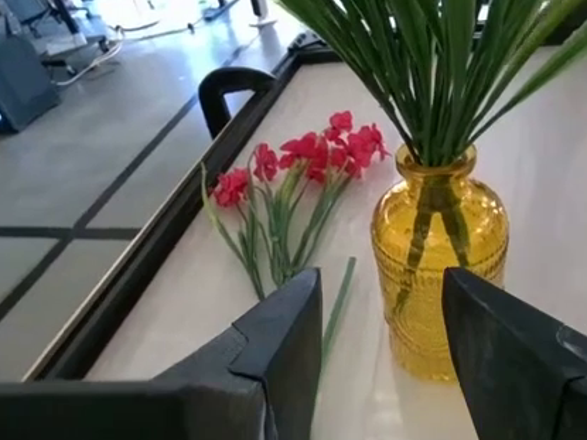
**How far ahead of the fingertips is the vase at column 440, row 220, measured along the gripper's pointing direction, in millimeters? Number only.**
81

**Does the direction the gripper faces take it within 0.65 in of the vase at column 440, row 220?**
no

